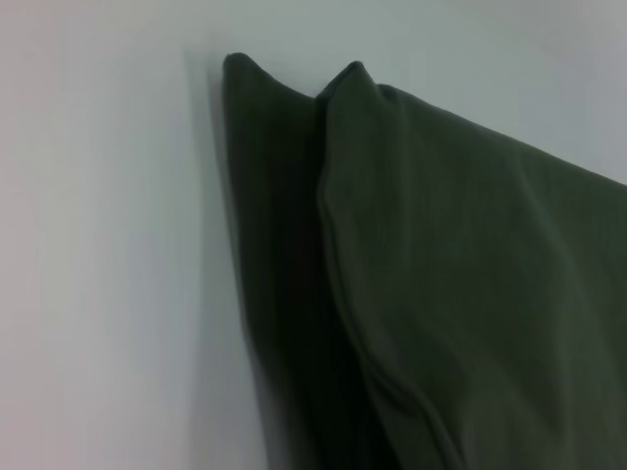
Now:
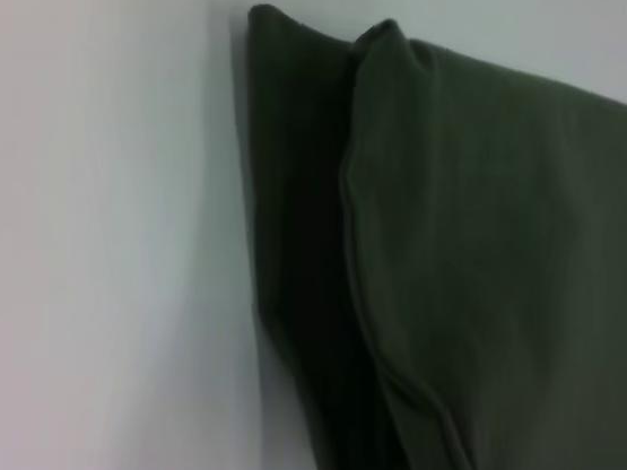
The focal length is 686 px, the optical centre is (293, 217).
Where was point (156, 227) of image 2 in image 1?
out of view
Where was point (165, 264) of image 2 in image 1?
out of view
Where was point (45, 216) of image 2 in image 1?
out of view
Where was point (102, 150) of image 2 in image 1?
out of view
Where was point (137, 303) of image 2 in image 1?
out of view
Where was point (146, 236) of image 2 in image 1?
out of view
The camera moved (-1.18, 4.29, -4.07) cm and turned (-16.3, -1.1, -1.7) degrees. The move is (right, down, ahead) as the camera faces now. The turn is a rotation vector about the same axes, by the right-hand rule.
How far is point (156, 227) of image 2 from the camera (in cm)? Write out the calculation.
Same point in image 1: out of view, so can't triangulate
Depth by eye ≈ 20.6 cm
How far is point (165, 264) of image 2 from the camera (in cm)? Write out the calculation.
Same point in image 1: out of view, so can't triangulate
Depth by eye ≈ 20.5 cm
